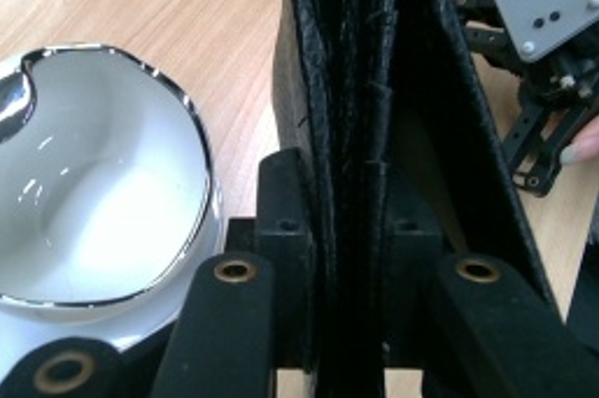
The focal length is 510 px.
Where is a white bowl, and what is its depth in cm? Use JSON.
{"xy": [71, 205], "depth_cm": 30.0}
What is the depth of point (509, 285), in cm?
6.7
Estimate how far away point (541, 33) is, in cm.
25.7
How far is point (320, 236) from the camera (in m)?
0.08
